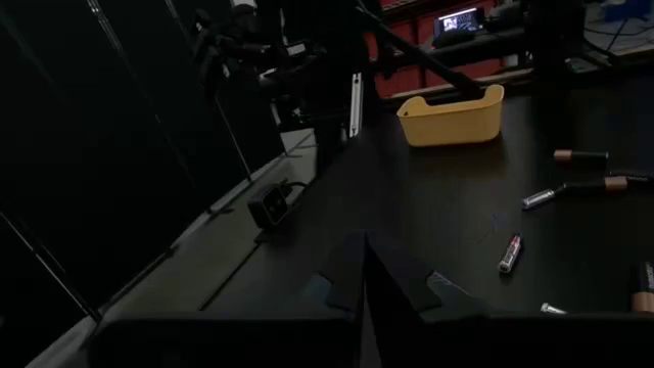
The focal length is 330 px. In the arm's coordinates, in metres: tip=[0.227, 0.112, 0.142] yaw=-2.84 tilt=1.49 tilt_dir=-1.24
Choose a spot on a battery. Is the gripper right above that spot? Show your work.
Battery: at (516, 243)
Where the gripper would land: below the image
Gap right in the image: about 0.114 m
Gap up in the image: about 0.152 m
Image right, in the arm's axes = (cos(yaw), sin(yaw)) = (cos(-2.84), sin(-2.84)) = (-0.955, -0.297)
Image up, in the arm's axes = (-sin(yaw), cos(yaw)) = (0.297, -0.955)
Move = gap right * image right + gap up * image up = 0.114 * (-0.955, -0.297) + 0.152 * (0.297, -0.955) = (-0.064, -0.179) m
Target = tip + move = (0.227, 0.112) + (-0.064, -0.179) = (0.163, -0.067) m
Distance to move = sqrt((-0.064)^2 + (-0.179)^2) = 0.190 m
Lined up (within 0.02 m)? 0.190 >= 0.02, so no
